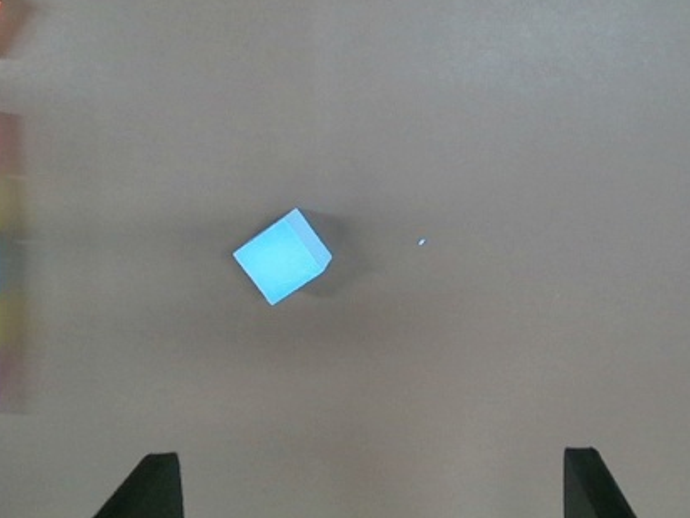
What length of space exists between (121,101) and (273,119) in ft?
0.489

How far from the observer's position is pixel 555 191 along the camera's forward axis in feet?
2.000

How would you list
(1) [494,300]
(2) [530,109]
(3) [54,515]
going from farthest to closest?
(3) [54,515], (1) [494,300], (2) [530,109]

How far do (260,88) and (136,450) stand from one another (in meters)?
0.406

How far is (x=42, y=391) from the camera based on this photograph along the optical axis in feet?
2.378

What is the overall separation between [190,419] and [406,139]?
0.371 metres

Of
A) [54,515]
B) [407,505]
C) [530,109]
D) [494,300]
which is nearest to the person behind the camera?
[530,109]

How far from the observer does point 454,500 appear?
2.282 ft

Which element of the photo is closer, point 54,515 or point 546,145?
point 546,145

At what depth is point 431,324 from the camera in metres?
0.655

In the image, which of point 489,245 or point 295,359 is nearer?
point 489,245

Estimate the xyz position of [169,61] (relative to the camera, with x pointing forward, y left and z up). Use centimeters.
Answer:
(62.9, 16.6, 18.9)

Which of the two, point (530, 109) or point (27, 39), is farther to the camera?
point (27, 39)

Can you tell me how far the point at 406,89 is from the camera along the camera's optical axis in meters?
0.606

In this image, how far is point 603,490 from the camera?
12.4 centimetres

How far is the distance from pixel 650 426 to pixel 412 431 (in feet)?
0.812

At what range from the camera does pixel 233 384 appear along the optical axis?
69.6 cm

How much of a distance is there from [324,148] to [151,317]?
0.250 metres

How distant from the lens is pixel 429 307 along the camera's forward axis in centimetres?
65.2

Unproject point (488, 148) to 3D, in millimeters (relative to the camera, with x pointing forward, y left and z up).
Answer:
(609, -138, 106)

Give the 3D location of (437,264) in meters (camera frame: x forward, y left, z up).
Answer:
(0.640, -0.093, -0.005)

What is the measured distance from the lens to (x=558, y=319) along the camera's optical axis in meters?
0.638

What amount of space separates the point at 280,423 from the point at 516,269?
0.294m
